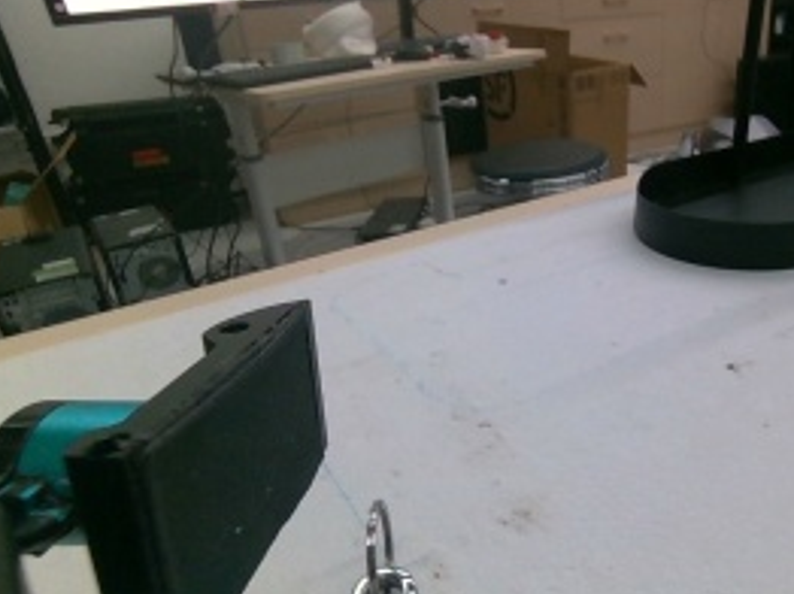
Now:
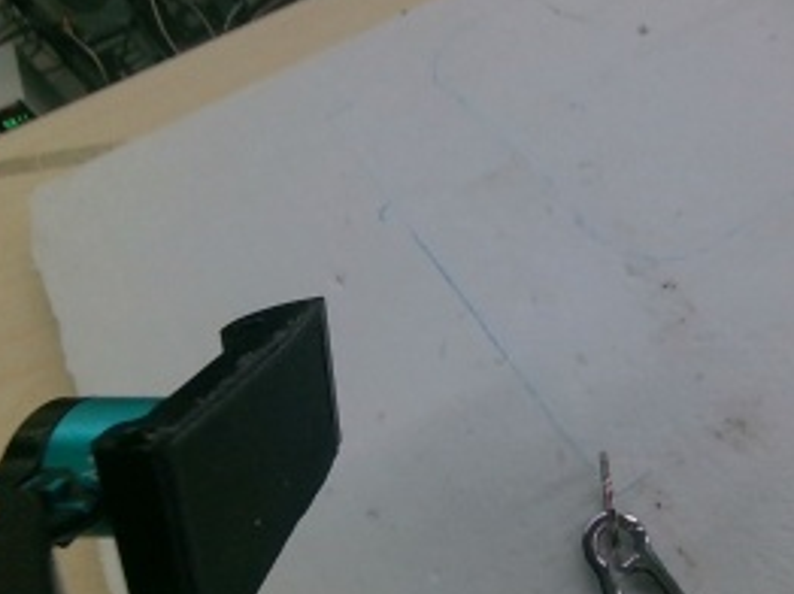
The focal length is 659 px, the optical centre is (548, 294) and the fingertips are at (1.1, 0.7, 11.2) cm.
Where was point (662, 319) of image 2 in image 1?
[473, 446]
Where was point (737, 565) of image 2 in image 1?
out of view
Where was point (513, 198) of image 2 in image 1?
[371, 374]
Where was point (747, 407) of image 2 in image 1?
[533, 502]
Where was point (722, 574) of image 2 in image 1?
out of view
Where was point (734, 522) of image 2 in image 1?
[504, 586]
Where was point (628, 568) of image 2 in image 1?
out of view
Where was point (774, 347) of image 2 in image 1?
[565, 462]
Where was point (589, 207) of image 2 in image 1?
[431, 379]
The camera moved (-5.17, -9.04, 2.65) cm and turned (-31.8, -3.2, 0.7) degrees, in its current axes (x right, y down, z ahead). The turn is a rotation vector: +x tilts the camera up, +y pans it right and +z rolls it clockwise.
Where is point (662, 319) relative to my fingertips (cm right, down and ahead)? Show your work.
Same point in image 1: (473, 446)
Lens distortion: small
Corrected for the turn = (473, 446) rotated by (31.8, 3.2, -0.7) degrees = (509, 70)
Parallax in y = 70 - 319 = -249 px
Pixels from centre = 70 - 294 = -224 px
Depth = (focal length · move down - pixels from centre · move ahead) / parallax = (659 · (-9.04) - (-224) · 2.65) / (-249) = (-5957.36 - (-593.6)) / (-249) = -5363.76 / (-249) = 21.5 cm
Right of the camera = (x - centre x) · depth / focal length = (662 - 548) · 21.5 / 659 = 3.7 cm
Down from the camera = (y - centre y) · depth / focal length = (319 - 294) · 21.5 / 659 = 0.8 cm
From the fingertips = (right, down, depth) - fingertips = (3.7, 0.8, 21.5) - (1.1, 0.7, 11.2) = (2.6, 0.1, 10.3) cm
Between the fingers? no
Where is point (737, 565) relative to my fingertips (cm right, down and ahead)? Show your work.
Same point in image 1: out of view, so can't triangulate
Estimated depth ≈ 17.3 cm
Right of the camera = (x - centre x) · depth / focal length = (737 - 548) · 17.3 / 659 = 5.0 cm
Down from the camera = (y - centre y) · depth / focal length = (565 - 294) · 17.3 / 659 = 7.1 cm
From the fingertips = (right, down, depth) - fingertips = (5.0, 7.1, 17.3) - (1.1, 0.7, 11.2) = (3.9, 6.4, 6.1) cm
Between the fingers? no
